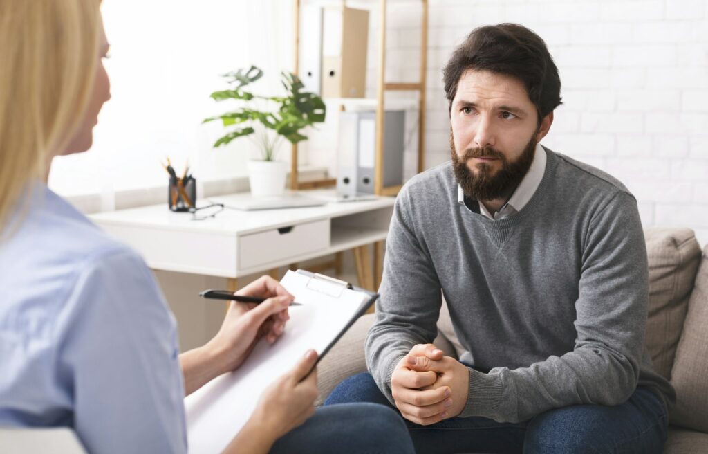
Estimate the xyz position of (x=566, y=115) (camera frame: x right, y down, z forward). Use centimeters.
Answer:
(84, -44, 325)

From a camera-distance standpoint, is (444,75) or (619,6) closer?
(444,75)

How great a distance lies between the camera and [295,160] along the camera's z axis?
341 centimetres

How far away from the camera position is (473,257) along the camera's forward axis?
1.66 meters

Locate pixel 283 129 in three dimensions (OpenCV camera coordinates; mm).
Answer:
(-248, -340, 2893)

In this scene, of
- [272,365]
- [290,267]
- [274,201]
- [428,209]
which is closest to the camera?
[272,365]

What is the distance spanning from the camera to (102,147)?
8.68 ft

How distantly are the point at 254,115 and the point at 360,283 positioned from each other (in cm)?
87

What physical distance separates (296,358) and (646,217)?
7.85 ft

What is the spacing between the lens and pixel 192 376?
1206 millimetres

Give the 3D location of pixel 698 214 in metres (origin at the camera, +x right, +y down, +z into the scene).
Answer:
(1.27, -0.04, 3.06)

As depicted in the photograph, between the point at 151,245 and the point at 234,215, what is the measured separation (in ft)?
1.02

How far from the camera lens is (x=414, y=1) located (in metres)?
3.53

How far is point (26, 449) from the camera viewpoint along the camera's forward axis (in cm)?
71

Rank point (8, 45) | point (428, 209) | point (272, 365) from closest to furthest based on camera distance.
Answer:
1. point (8, 45)
2. point (272, 365)
3. point (428, 209)

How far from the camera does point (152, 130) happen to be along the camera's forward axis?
2.85 meters

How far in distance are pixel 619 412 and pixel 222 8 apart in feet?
7.44

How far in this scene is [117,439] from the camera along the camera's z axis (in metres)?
0.74

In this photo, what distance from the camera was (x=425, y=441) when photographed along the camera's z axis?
1.58 meters

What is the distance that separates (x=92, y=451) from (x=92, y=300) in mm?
148

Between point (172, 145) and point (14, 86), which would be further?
point (172, 145)

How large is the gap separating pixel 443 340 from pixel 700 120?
164cm

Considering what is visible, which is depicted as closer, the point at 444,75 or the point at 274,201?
the point at 444,75
